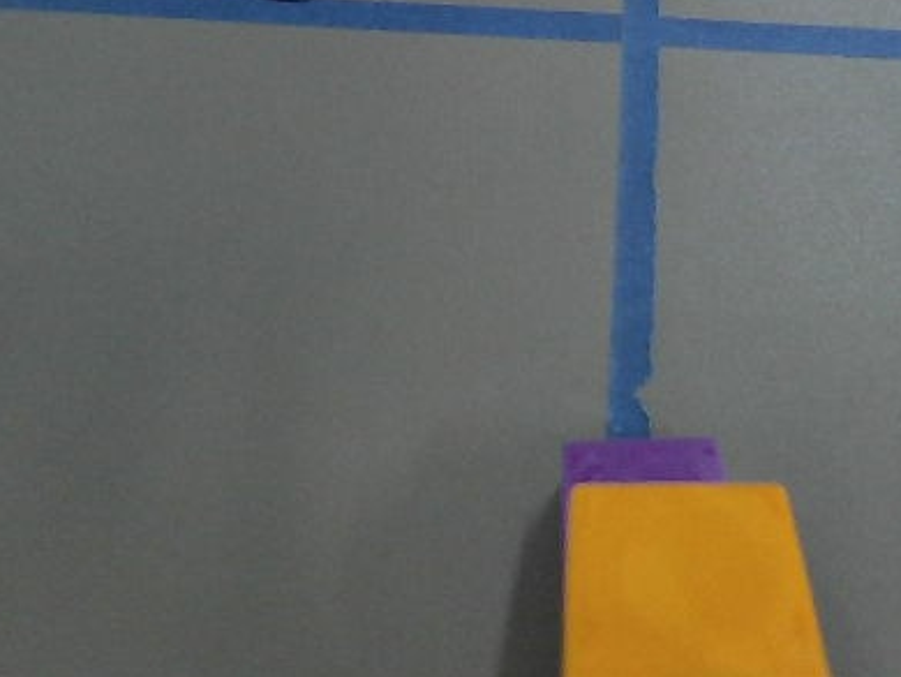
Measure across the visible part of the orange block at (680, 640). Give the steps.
Real size ≈ 3.6 cm
Edges: (564, 640), (821, 640)
Apparent size = 821 − 564 = 257 px
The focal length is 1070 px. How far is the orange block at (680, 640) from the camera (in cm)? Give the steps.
Depth = focal length × real size / apparent size = 1070 × 3.6 / 257 = 15.0 cm
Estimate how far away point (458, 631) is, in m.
0.214
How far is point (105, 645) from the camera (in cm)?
21.0
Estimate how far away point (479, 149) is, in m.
0.268
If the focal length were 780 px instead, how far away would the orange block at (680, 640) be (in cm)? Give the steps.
Depth = focal length × real size / apparent size = 780 × 3.6 / 257 = 10.9 cm
